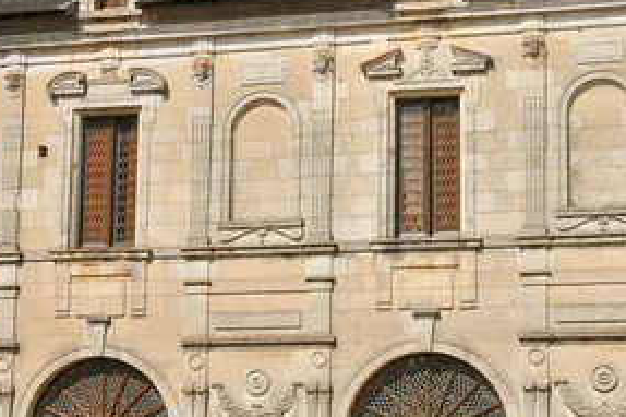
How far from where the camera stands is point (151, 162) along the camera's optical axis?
721 inches

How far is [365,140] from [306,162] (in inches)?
31.3

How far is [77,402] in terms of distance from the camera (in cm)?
1806

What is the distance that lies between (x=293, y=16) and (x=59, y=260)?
436 centimetres

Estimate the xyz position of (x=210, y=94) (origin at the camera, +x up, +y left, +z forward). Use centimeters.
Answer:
(146, 132, 1828)

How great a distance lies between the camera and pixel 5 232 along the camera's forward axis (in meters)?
18.5

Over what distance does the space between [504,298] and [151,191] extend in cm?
479

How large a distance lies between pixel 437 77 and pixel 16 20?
5.76m

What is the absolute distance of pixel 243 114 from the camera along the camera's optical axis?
59.9 feet

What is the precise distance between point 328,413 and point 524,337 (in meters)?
2.57

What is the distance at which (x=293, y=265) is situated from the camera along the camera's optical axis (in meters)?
17.5

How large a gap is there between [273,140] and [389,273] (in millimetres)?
2341

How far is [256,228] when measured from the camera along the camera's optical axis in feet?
58.2

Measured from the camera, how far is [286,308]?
1745 centimetres

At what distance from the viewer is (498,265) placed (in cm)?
1696

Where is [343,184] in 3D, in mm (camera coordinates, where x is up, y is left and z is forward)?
(299, -384, 17659)

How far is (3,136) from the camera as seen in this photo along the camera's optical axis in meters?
18.8

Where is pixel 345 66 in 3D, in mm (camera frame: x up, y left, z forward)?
(1796, -418, 17987)
